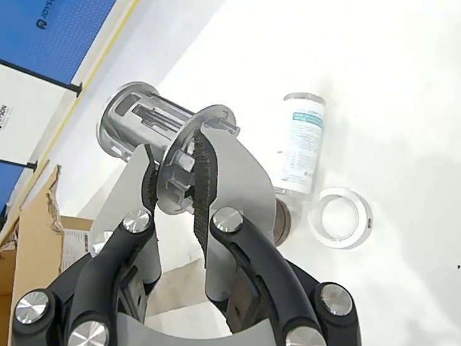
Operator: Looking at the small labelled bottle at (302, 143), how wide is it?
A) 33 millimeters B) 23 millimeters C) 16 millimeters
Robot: A
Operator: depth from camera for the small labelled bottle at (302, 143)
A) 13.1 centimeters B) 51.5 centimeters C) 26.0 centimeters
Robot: C
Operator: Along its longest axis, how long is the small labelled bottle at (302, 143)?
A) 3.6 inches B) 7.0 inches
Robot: A
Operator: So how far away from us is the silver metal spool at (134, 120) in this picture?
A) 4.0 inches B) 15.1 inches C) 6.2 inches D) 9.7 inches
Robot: C
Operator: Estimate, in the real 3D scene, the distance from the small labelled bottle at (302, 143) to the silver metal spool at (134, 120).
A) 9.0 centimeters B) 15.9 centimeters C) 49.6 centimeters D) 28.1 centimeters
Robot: B
